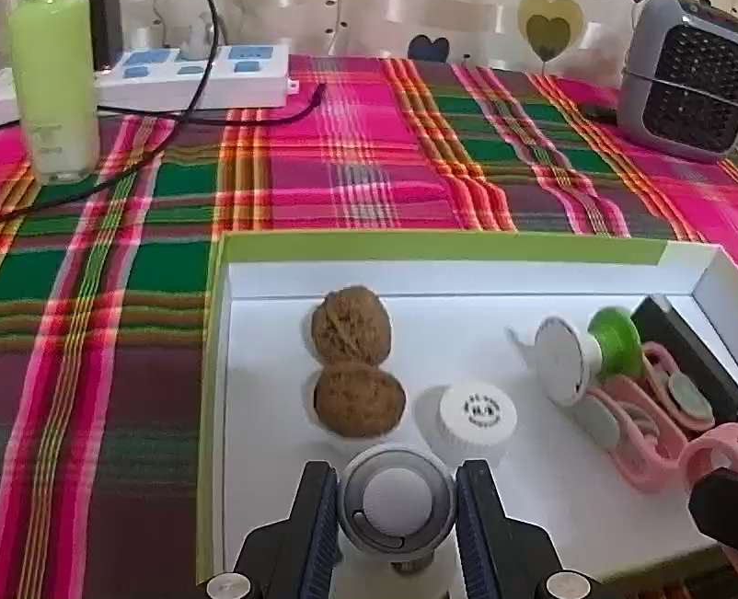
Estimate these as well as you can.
How far off is the round silver knob at (x=398, y=506) from whoever took this picture? Give it in m.
0.112 metres
What's the z-distance of the white cap at (x=479, y=414) from the camera? Give it in m.
0.178 metres
need distance the round silver knob at (x=398, y=506) to the green bottle at (x=55, y=66)
Give it in m.
0.277 metres
Estimate depth: the green bottle at (x=55, y=66). Give it in m.
0.250 metres
Which of these two is further from the camera: point (x=69, y=46), point (x=369, y=541)?
point (x=69, y=46)
